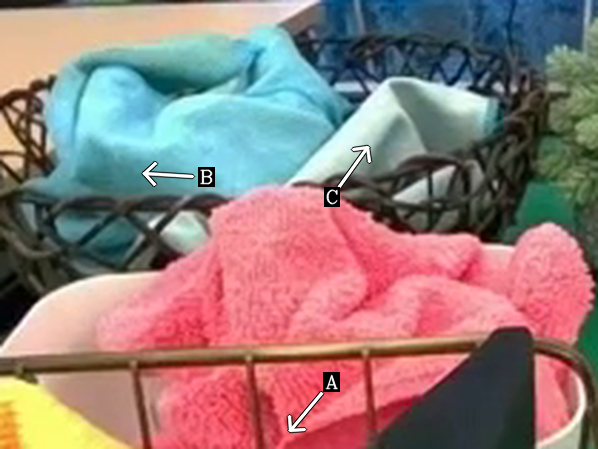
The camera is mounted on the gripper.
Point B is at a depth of 451 mm.
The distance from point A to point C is 215 mm.
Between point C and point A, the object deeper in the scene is point C.
